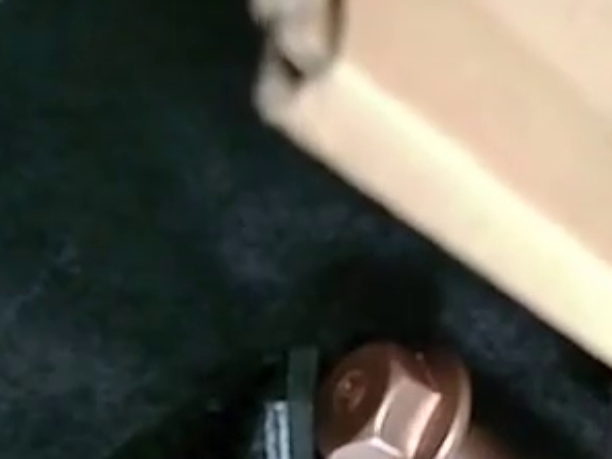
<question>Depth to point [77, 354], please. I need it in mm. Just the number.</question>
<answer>133</answer>
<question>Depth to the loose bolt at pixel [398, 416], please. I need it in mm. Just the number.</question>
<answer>116</answer>
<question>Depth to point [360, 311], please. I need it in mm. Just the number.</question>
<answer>126</answer>
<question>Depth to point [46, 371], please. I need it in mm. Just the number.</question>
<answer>134</answer>
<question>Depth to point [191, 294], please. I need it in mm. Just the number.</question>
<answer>127</answer>
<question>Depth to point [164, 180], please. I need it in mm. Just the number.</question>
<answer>120</answer>
